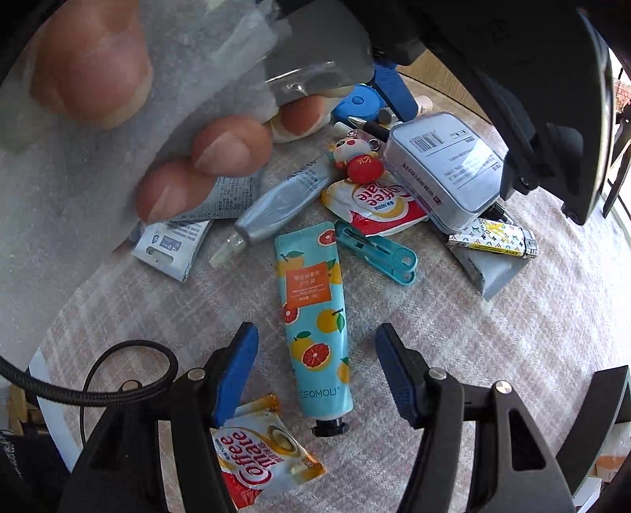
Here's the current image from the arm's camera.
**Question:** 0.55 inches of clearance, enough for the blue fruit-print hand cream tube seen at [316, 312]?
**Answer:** no

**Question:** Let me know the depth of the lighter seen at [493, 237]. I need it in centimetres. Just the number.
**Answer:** 12.1

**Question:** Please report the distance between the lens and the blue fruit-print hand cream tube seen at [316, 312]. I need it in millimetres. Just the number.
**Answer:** 114

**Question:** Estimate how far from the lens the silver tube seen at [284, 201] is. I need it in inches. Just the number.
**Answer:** 5.7

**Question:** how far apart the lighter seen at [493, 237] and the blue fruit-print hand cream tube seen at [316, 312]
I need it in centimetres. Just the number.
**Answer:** 11.8

